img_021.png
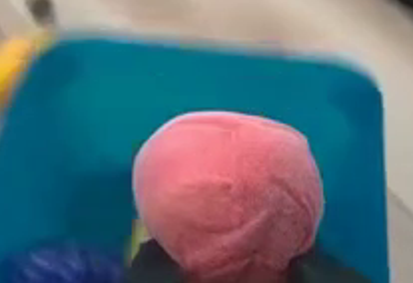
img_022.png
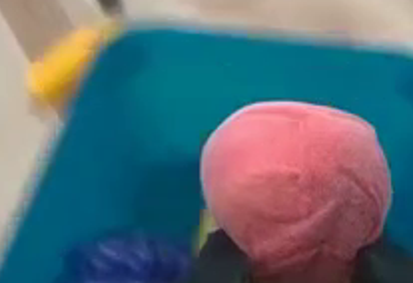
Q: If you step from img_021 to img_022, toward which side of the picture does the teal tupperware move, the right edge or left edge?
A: right edge
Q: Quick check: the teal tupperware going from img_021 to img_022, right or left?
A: right
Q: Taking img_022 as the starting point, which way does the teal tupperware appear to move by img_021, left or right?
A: left
